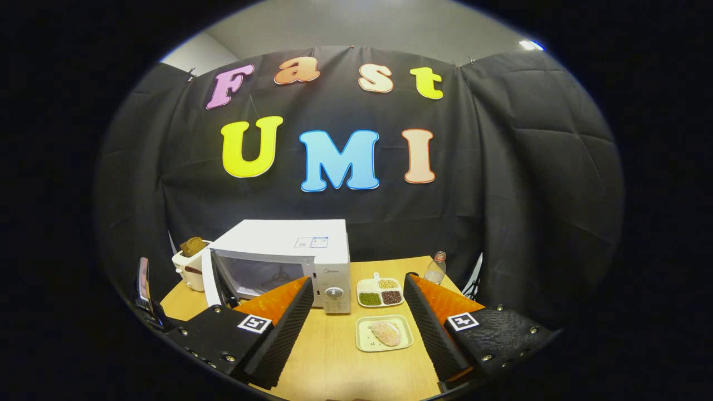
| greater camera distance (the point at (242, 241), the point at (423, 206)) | The point at (423, 206) |
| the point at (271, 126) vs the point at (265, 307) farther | The point at (271, 126) |
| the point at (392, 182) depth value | 78.7 centimeters |
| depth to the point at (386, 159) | 76.1 centimeters |
